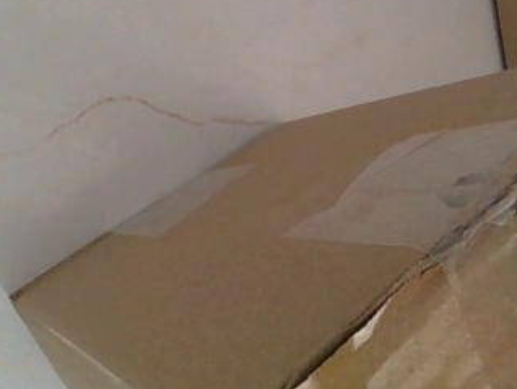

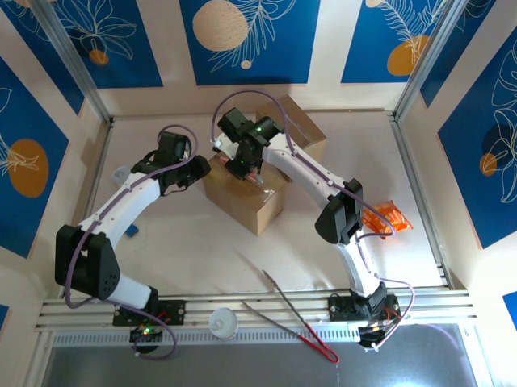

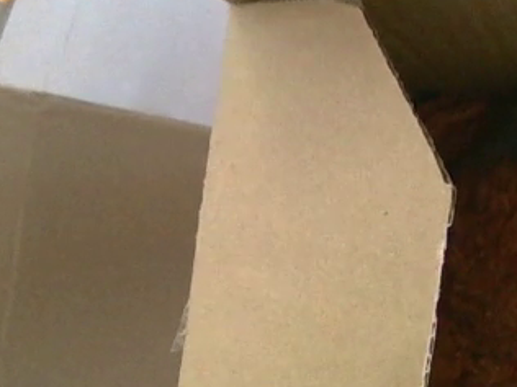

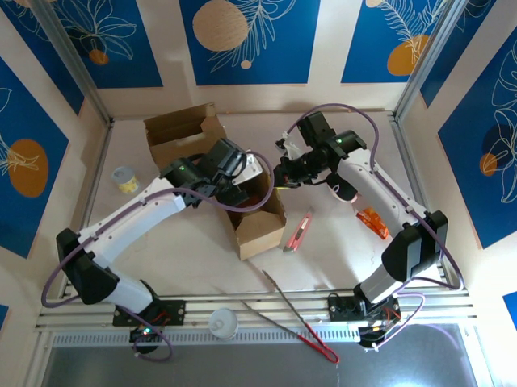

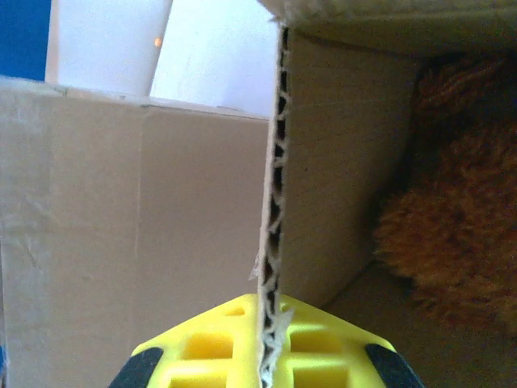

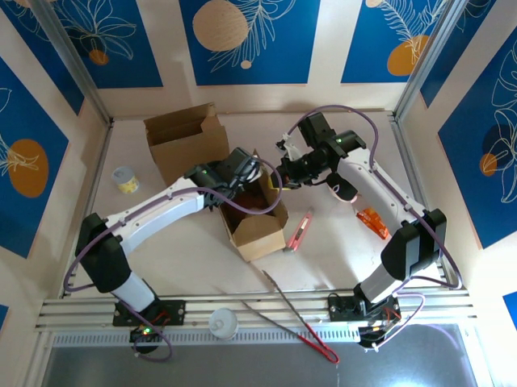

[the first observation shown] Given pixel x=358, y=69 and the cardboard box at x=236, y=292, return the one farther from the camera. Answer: Pixel x=358, y=69
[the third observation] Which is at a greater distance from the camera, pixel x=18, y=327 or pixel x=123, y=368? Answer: Pixel x=123, y=368
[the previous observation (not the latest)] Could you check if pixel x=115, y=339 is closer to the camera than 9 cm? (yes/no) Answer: No
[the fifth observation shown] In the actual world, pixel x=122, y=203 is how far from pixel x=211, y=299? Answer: 12.6 cm
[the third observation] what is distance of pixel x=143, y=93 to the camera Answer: 44.6 cm
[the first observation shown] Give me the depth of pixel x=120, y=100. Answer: 24.1 cm
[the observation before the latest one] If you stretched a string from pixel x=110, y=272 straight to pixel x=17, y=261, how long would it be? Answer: 5.0 cm
